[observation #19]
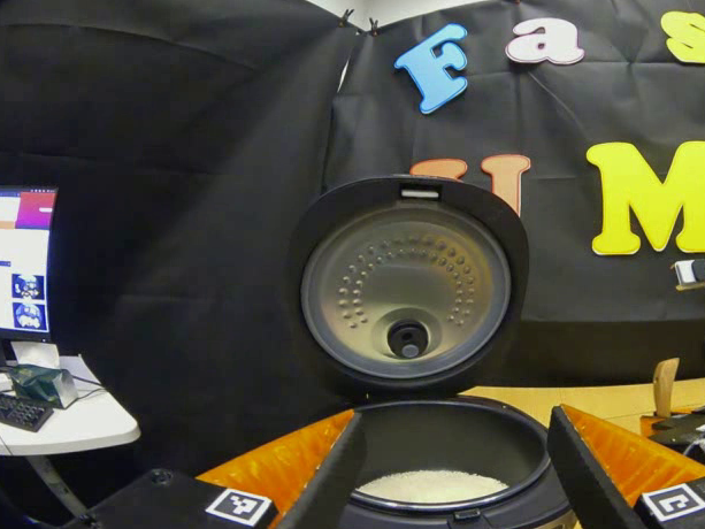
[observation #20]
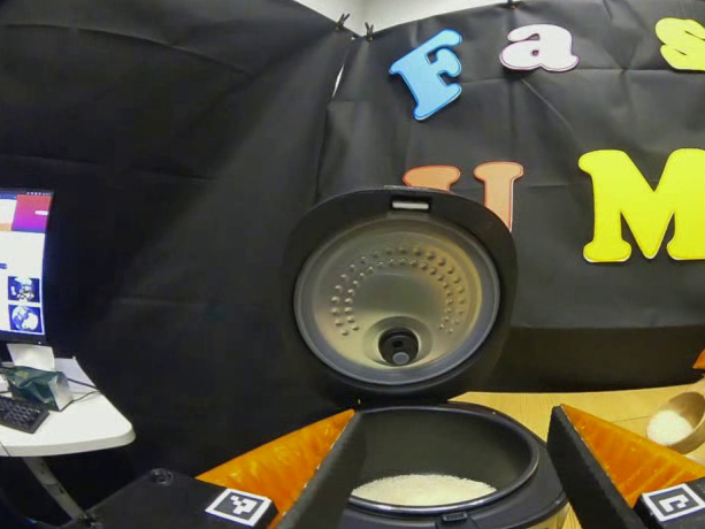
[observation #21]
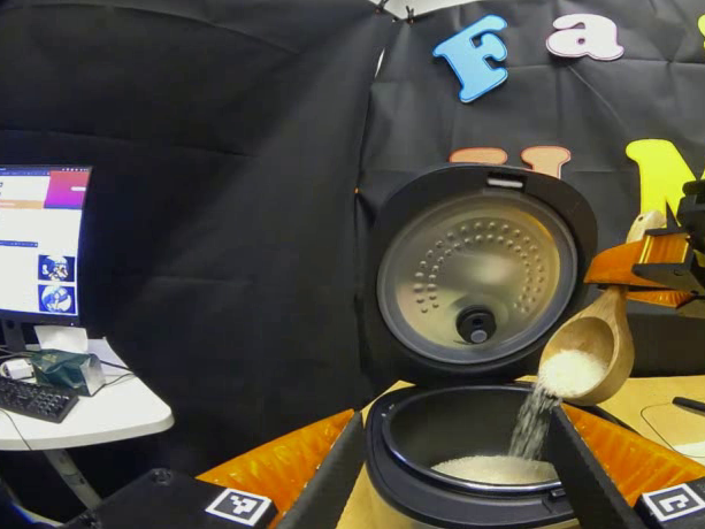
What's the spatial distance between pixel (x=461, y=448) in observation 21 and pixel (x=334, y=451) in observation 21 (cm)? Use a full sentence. The vector from pixel (x=461, y=448) in observation 21 to pixel (x=334, y=451) in observation 21 has a length of 30.3 centimeters.
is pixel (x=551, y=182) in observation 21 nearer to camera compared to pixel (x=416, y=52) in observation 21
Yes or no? Yes.
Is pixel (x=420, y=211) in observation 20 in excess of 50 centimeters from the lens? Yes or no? No.
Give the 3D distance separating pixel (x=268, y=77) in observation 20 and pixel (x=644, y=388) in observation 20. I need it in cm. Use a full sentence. In the real scene, pixel (x=268, y=77) in observation 20 and pixel (x=644, y=388) in observation 20 are separated by 137.5 centimeters, point to point.
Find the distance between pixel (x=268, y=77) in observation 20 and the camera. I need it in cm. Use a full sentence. Pixel (x=268, y=77) in observation 20 appears at a camera distance of 95.6 centimeters.
